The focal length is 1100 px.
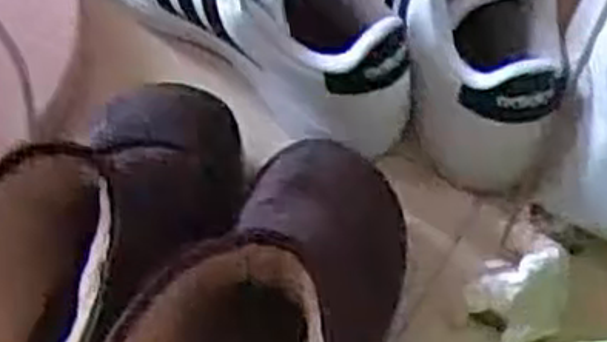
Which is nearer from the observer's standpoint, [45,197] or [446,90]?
[45,197]

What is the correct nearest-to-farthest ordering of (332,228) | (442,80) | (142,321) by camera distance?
(142,321), (332,228), (442,80)

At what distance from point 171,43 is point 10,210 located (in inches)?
10.98

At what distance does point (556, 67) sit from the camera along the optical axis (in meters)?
0.677

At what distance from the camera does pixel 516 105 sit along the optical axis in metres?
0.666

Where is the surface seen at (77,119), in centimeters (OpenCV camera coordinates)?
(-14.7, -3.4, 71.1)

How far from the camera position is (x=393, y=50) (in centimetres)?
66.6

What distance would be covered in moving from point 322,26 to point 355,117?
0.211ft

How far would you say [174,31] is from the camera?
2.480 feet

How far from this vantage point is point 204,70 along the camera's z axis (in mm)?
751

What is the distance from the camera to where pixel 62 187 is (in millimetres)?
521

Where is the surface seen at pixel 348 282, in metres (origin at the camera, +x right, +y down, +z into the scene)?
(0.026, 0.064, 0.636)

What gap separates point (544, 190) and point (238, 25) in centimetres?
22.5

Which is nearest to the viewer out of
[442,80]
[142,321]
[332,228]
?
[142,321]

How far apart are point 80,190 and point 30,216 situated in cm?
2.8

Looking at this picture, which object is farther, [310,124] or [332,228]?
[310,124]

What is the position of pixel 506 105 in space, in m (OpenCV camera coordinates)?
(0.120, -0.039, 0.666)

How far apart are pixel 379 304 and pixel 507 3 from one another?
217 mm

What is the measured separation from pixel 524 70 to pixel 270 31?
0.157 metres

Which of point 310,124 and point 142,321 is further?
point 310,124

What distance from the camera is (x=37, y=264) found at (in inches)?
20.00

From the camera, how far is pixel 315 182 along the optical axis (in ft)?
2.059

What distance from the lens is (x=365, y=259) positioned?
0.650 meters
